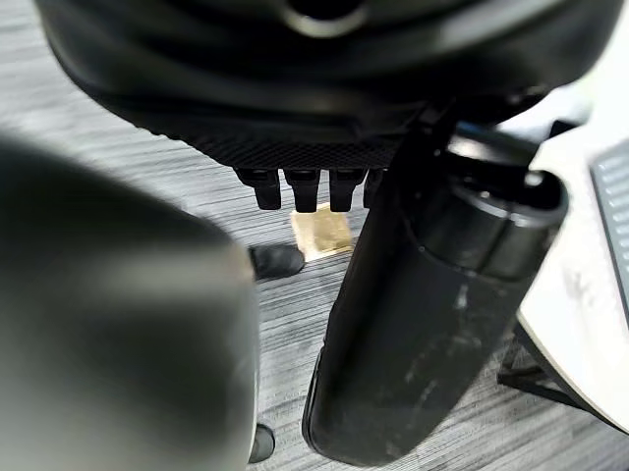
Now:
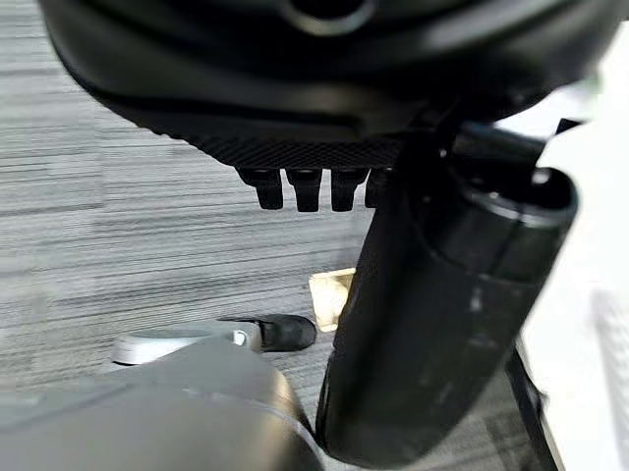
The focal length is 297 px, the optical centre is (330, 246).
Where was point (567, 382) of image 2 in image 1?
hidden
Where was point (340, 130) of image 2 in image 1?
on the gripper
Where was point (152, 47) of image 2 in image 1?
on the gripper
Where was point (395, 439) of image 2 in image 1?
on the gripper
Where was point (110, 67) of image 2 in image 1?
on the gripper
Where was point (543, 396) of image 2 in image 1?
hidden
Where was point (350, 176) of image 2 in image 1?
on the gripper
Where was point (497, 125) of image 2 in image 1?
moved
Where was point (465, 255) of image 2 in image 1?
on the gripper
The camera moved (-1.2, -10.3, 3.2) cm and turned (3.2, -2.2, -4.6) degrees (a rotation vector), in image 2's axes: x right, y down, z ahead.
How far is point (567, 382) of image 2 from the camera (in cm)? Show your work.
Same point in image 1: hidden, so can't triangulate
Estimated depth ~ 27.3 cm
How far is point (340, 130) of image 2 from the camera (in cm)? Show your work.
Same point in image 1: it moves with the camera, so can't triangulate
Estimated depth ~ 5.6 cm
